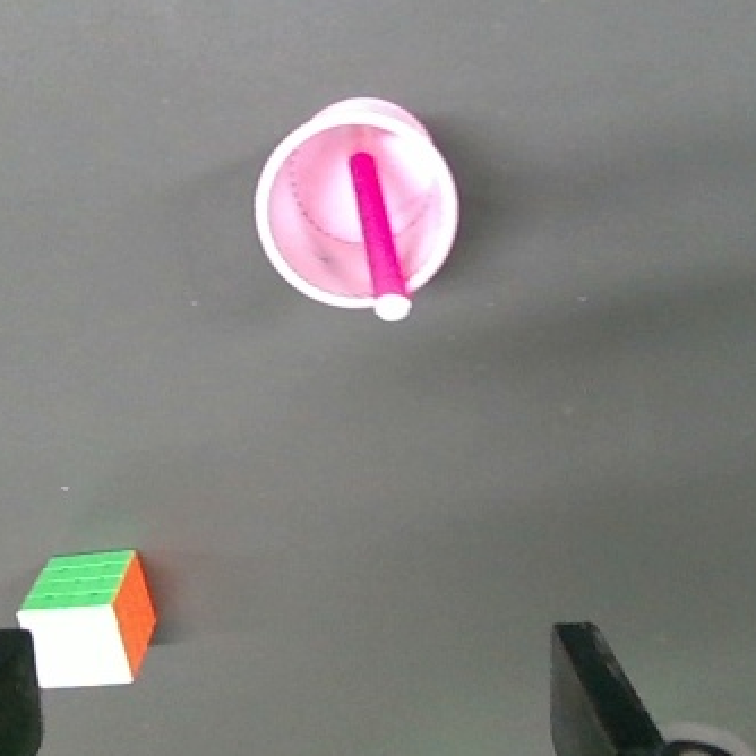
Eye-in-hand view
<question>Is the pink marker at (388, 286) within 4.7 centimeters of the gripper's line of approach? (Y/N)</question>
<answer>N</answer>
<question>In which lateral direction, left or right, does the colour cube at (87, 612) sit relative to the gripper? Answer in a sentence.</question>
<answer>To center on the colour cube at (87, 612), the arm must translate left.</answer>
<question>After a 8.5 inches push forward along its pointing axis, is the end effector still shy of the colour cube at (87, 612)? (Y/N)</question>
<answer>Y</answer>
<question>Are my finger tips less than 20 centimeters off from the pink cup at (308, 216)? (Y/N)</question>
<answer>N</answer>
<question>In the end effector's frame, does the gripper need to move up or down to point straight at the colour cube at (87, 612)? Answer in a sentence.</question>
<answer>For pointing at the colour cube at (87, 612), the required vertical shift in the gripper's own frame is down.</answer>
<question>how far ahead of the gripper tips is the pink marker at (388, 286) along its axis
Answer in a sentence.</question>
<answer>Along the gripper's pointing direction, the pink marker at (388, 286) lies ahead of the fingertips by 238 millimeters.</answer>
